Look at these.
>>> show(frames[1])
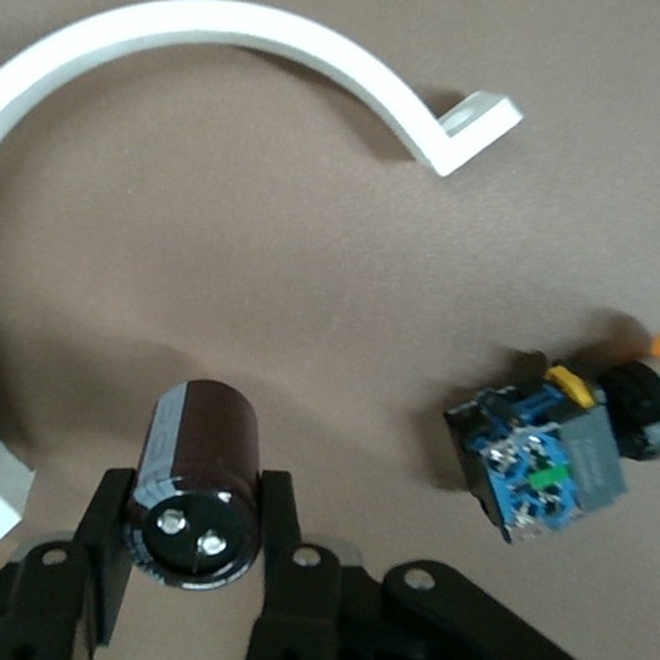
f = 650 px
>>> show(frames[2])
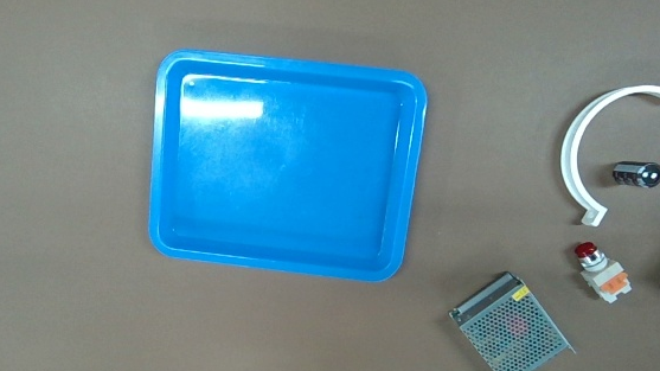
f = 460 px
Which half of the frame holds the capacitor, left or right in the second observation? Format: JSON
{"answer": "right"}
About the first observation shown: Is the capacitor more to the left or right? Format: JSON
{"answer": "left"}
